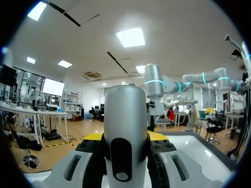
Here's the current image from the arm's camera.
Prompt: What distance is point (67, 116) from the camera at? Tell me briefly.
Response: The depth is 3.63m.

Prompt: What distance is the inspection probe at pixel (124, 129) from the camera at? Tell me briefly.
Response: The depth is 0.07m.

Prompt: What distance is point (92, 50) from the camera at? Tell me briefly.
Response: The depth is 2.11m.

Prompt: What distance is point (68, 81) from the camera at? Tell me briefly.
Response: The depth is 3.92m.

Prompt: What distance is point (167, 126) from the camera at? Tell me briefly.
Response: The depth is 3.83m.

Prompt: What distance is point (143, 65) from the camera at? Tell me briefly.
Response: The depth is 3.08m.

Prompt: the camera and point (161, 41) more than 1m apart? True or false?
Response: True.

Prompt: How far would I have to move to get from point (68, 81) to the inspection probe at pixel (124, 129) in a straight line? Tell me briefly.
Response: Looks like 5.24m.

